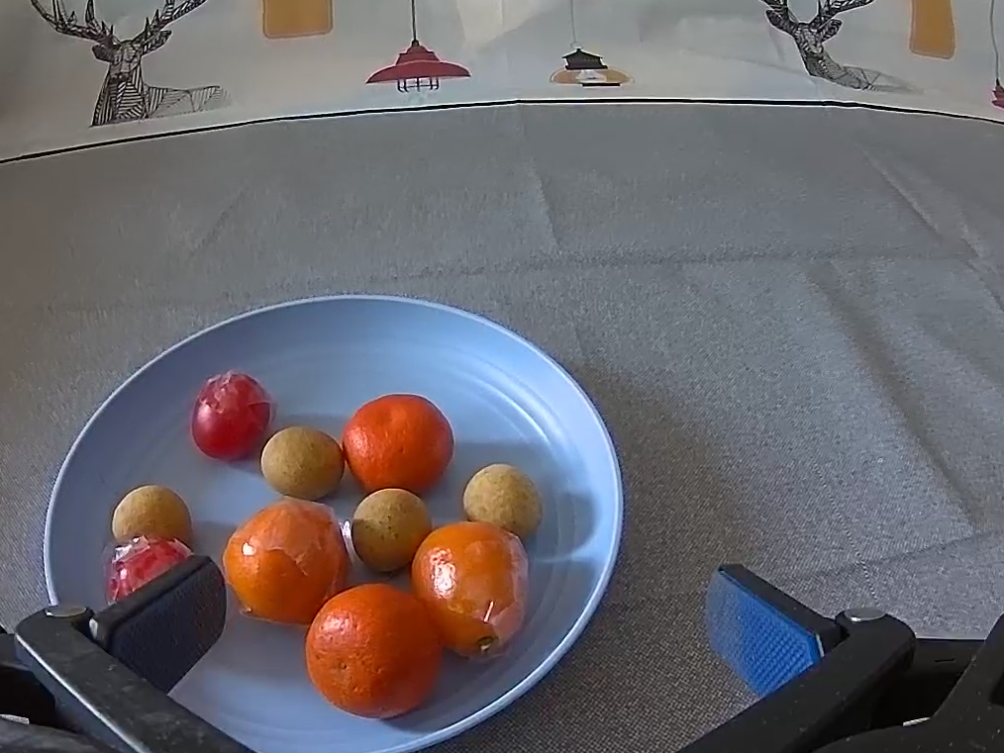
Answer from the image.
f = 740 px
What's the length of the vector from the blue plate @ (322, 356) to the orange @ (371, 646)?
=> approx. 14.9 cm
The orange @ (371, 646) width?
=> approx. 3.7 cm
What is the distance between the camera and the red fruit @ (234, 410)?
=> approx. 26.6 cm
I'd like the distance from the camera to the blue plate.
=> approx. 30.7 cm
